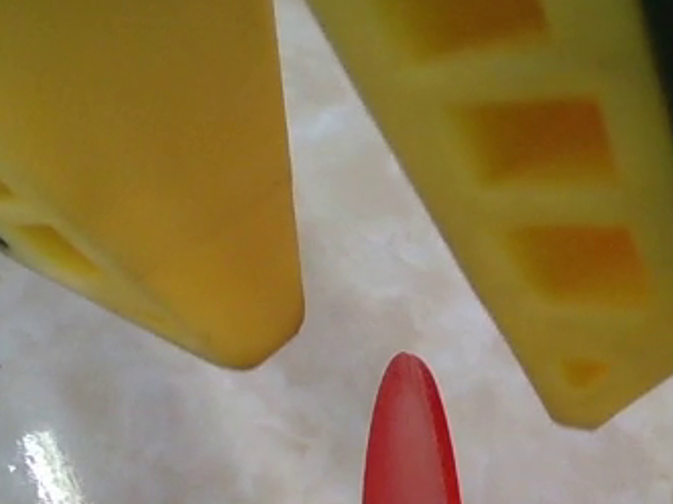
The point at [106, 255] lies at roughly 9.7 centimeters from the camera.
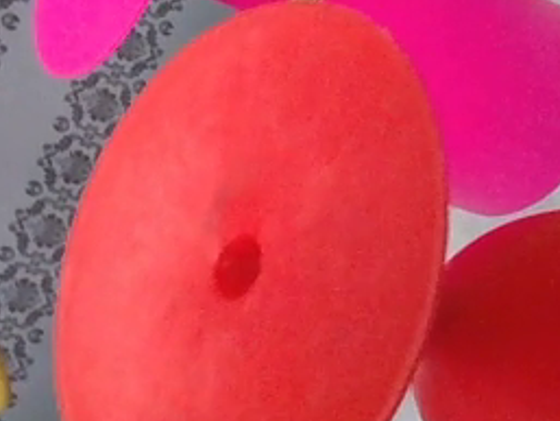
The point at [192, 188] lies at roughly 12.7 centimeters from the camera.
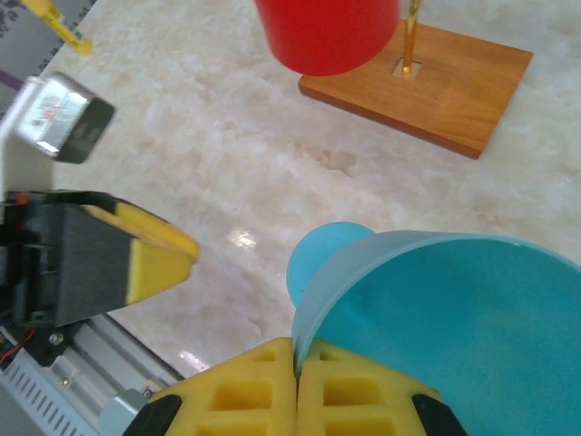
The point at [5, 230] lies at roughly 17.1 centimeters from the camera.
